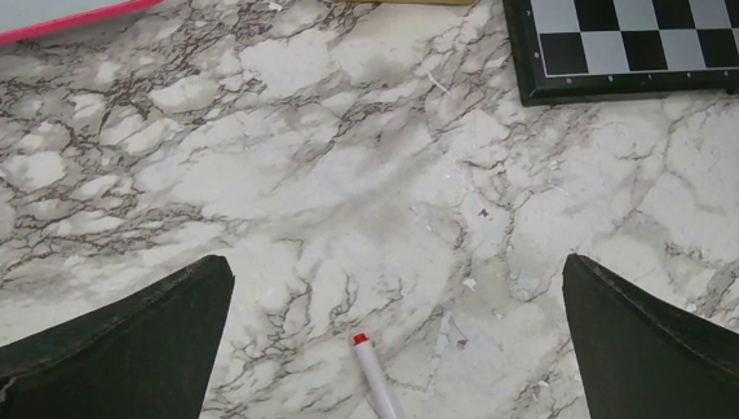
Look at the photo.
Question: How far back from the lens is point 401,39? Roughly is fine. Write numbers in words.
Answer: thirty-eight centimetres

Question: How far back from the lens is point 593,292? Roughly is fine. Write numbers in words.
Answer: twelve centimetres

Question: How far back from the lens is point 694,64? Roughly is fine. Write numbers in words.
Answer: thirty-eight centimetres

